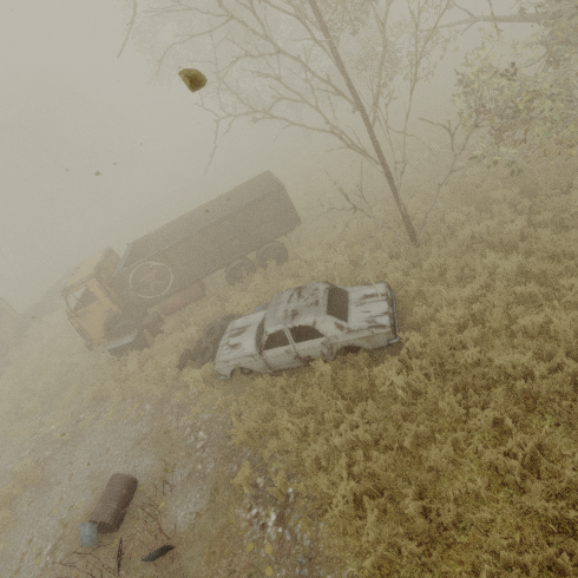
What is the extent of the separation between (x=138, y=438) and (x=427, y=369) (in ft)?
22.6

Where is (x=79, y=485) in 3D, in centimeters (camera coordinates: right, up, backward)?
(-475, -440, -900)

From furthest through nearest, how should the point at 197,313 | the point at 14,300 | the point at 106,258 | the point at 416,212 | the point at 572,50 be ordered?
the point at 14,300
the point at 106,258
the point at 197,313
the point at 416,212
the point at 572,50

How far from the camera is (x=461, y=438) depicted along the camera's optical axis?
5.85 metres

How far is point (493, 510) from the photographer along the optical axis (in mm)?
5087

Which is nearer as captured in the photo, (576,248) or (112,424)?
(576,248)

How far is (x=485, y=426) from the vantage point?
19.2 ft

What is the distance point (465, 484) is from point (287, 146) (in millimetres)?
24165

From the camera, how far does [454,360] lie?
7108 mm

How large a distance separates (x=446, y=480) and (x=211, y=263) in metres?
8.89

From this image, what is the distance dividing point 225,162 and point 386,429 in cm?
2835

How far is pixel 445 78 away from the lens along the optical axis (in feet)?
72.6

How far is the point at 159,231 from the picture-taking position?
1408cm

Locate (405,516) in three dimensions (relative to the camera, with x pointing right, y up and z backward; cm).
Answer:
(162, -313, -555)

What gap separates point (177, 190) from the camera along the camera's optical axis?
105 feet

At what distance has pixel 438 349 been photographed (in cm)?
700

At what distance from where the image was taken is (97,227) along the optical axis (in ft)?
111

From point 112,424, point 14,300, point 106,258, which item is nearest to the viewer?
point 112,424

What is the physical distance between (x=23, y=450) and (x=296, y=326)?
30.1ft

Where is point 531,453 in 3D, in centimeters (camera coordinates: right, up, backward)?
(324, -217, -524)

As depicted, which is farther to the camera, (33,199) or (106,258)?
(33,199)

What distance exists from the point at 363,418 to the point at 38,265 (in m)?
32.4

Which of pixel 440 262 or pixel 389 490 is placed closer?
pixel 389 490
